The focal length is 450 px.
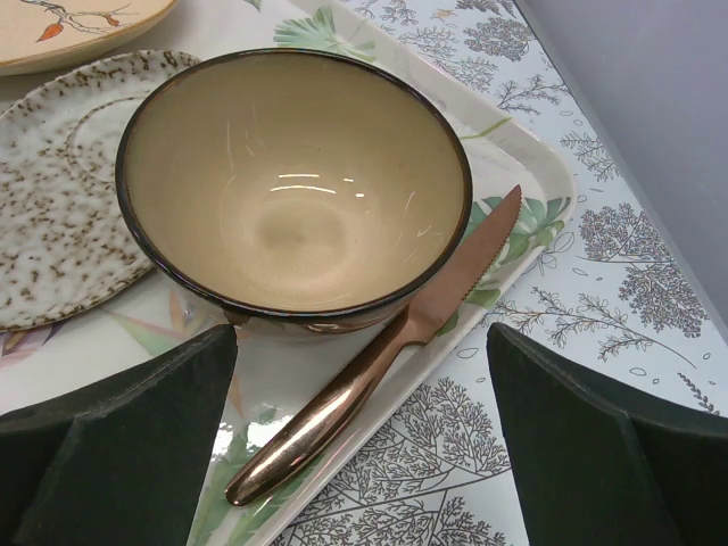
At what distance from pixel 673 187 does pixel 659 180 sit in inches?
0.54

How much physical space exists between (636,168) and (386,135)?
9.26 inches

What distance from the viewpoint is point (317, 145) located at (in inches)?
8.32

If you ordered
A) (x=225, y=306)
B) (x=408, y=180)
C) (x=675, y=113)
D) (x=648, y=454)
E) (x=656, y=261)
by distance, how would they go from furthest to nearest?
1. (x=675, y=113)
2. (x=656, y=261)
3. (x=408, y=180)
4. (x=225, y=306)
5. (x=648, y=454)

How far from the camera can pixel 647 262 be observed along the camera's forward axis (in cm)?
26.0

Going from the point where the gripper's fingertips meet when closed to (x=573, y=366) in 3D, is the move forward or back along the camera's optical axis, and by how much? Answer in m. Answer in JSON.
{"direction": "back", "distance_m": 0.045}

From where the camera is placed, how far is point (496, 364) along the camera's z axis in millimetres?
139

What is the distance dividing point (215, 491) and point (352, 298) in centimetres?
9.1

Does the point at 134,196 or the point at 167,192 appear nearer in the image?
the point at 134,196

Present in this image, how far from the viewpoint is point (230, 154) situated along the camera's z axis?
0.20 m

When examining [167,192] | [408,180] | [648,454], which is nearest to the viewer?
[648,454]

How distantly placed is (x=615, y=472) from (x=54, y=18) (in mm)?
364

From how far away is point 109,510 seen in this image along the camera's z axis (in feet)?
0.25

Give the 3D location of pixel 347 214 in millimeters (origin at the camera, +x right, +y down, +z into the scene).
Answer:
(-8, -31, 216)

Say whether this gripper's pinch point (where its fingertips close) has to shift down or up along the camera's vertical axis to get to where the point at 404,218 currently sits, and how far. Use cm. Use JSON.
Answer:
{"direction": "up", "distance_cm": 4.5}

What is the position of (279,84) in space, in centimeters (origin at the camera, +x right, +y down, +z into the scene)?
(-3.8, -8.6, 19.9)

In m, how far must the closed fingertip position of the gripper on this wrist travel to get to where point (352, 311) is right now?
0.01

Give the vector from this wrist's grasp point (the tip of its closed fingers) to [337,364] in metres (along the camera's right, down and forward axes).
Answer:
(-0.011, 0.019, 0.048)

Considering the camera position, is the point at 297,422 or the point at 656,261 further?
the point at 656,261

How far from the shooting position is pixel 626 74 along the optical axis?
336 millimetres

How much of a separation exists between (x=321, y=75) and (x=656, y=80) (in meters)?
0.26

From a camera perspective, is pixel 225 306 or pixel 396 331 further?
pixel 396 331

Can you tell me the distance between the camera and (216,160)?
194mm

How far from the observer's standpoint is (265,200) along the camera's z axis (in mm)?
215

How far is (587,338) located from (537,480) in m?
0.14

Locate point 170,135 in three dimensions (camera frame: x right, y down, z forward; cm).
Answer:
(-7.6, -5.6, 17.4)

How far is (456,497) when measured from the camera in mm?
180
